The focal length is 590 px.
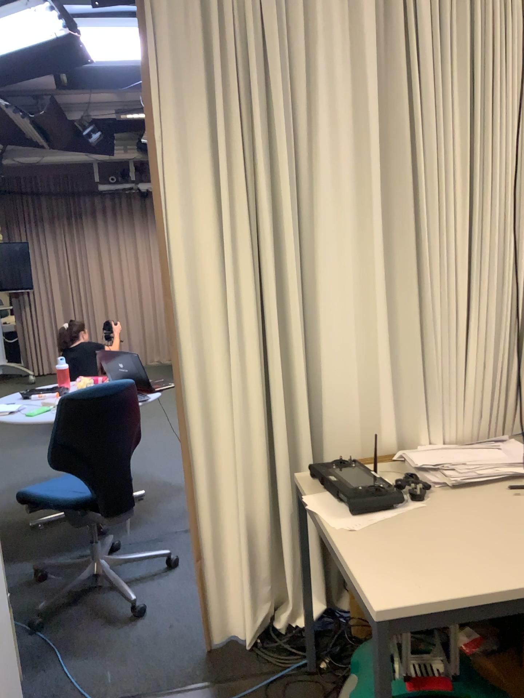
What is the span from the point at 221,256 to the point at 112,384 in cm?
84

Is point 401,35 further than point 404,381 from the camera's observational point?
No

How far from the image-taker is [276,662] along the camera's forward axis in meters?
2.16

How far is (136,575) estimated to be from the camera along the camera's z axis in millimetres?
2762

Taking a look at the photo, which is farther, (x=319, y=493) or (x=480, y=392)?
(x=480, y=392)

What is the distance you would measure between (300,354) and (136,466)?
2.47 m

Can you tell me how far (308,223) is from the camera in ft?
6.82

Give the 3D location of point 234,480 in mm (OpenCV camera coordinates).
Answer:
(-104, 487, 2145)

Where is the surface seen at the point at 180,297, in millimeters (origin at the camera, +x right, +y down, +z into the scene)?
(-287, -172, 2029)

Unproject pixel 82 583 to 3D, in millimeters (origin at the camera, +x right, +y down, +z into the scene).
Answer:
(-837, 1094, 2707)

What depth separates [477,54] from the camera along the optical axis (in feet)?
6.68

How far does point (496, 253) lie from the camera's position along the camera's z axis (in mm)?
2156

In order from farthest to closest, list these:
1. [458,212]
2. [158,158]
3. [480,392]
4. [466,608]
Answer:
[480,392] → [458,212] → [158,158] → [466,608]

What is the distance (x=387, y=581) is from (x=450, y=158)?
4.82 feet

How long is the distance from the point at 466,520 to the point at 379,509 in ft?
0.76

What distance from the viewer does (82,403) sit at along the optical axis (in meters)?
2.35

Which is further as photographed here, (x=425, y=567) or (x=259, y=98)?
(x=259, y=98)

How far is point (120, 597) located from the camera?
251cm

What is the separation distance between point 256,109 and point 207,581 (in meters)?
1.70

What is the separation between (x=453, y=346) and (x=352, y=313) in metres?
0.41

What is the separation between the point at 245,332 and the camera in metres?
2.05

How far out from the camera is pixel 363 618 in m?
1.67

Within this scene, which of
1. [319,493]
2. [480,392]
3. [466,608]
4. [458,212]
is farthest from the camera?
[480,392]
